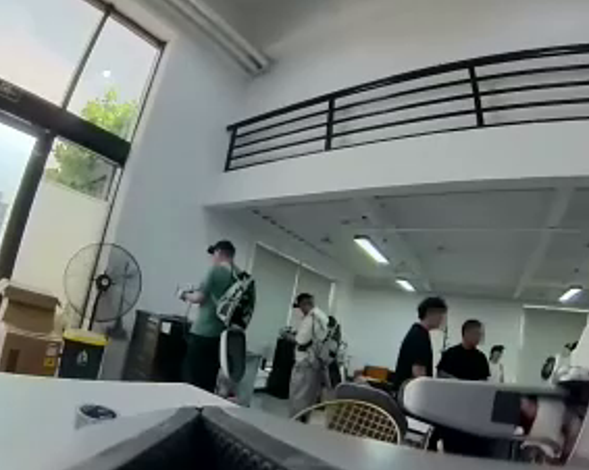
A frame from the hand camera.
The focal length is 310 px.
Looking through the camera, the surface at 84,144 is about 2.78 meters away.
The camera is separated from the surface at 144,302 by 3.10 meters.
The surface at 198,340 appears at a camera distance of 2.30 meters.
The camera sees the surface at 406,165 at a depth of 2.79 meters.
